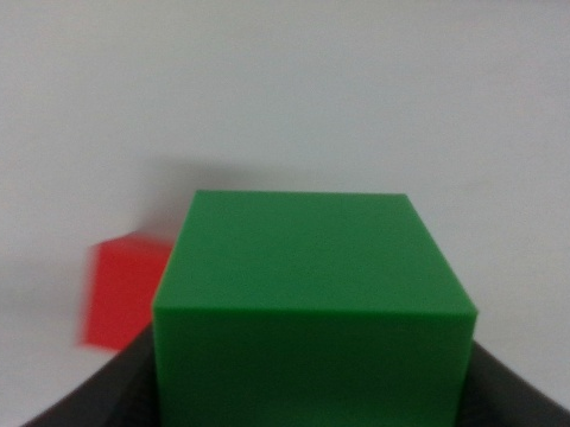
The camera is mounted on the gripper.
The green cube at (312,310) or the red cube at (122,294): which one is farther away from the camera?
My answer is the red cube.
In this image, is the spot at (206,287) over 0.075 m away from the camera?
yes
